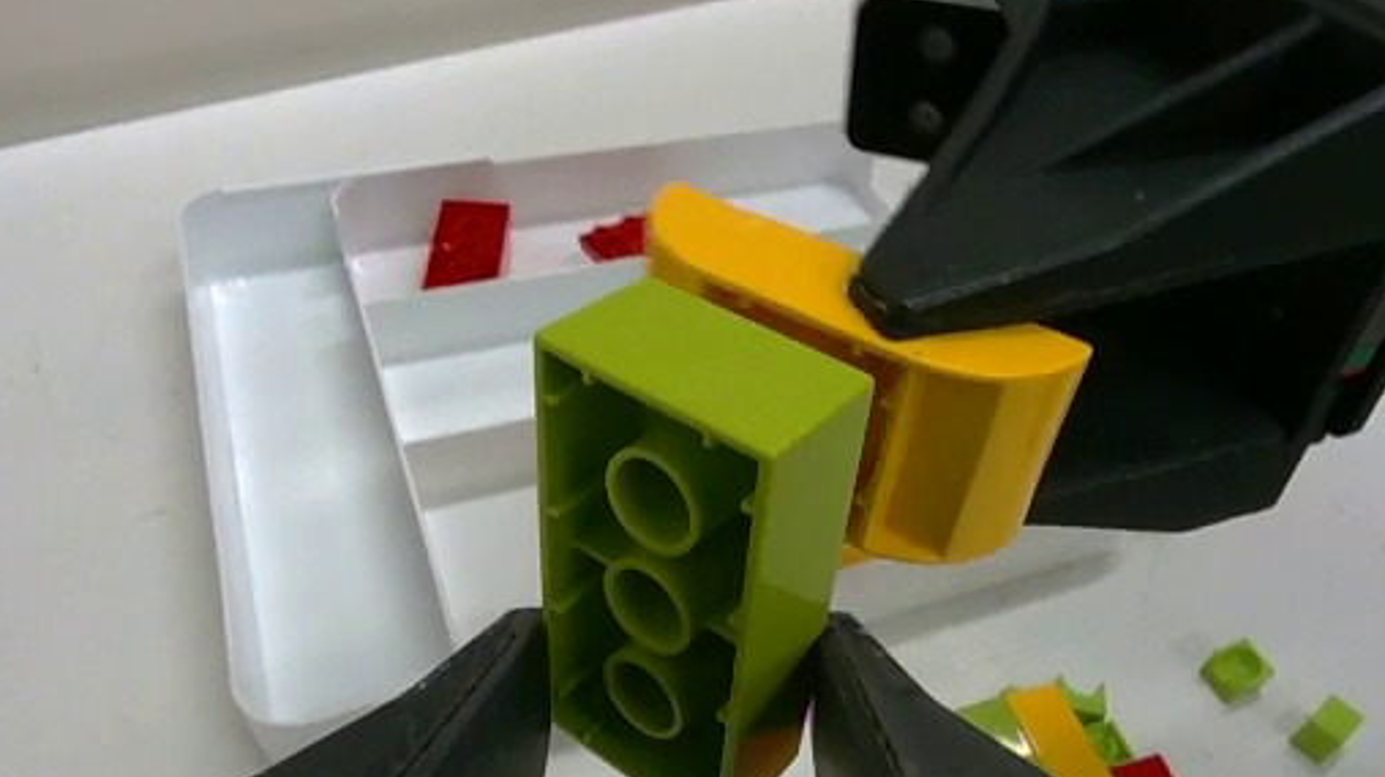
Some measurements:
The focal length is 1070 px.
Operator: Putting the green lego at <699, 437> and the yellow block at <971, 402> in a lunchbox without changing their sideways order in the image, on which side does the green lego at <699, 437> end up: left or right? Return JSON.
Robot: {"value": "left"}
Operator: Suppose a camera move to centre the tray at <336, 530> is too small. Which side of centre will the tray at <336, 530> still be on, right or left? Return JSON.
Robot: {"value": "left"}
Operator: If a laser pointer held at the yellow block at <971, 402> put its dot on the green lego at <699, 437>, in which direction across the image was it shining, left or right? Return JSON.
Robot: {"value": "left"}
